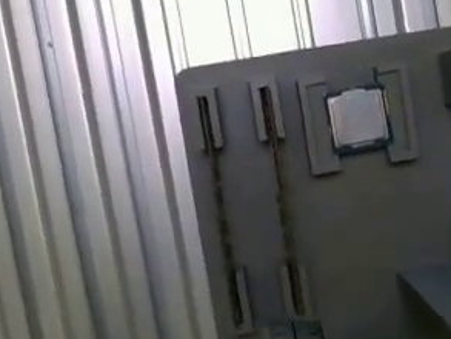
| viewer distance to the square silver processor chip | 35.6 cm. |
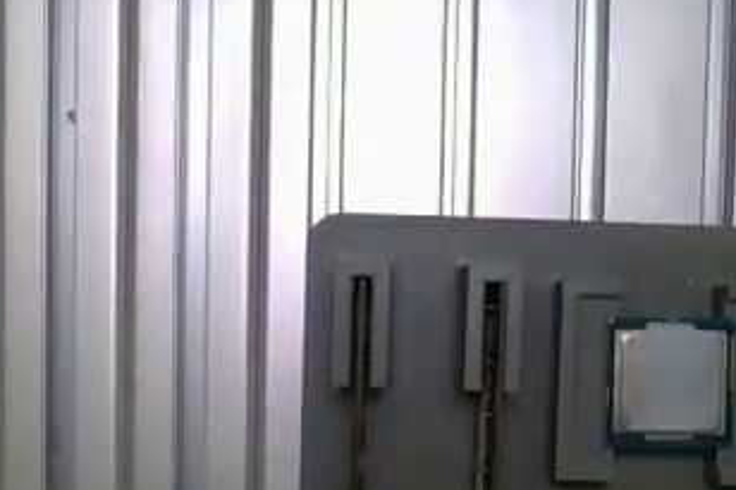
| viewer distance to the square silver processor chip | 26.5 cm. |
